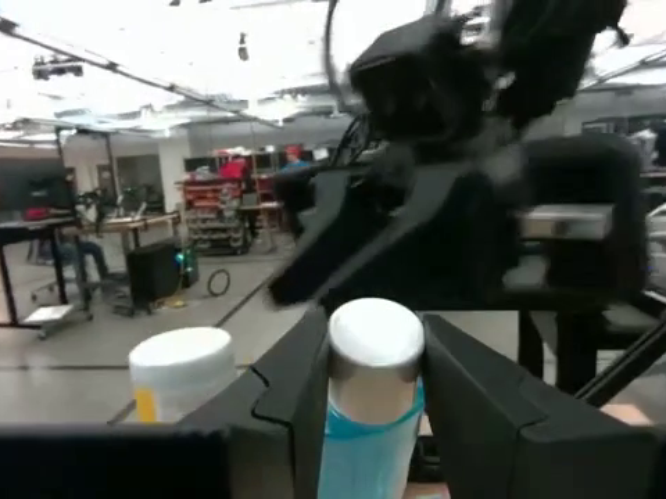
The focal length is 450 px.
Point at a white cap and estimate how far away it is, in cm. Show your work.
Position in the image: (373, 340)
Endpoints: (376, 298), (376, 423)
Apparent span = 423 - 298 = 125 px
Actual span ≈ 2.9 cm
Depth = focal length * actual span / apparent span = 450 * 2.9 / 125 = 10.4 cm
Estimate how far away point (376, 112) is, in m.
0.220
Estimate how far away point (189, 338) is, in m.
0.491
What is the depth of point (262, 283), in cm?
489.4
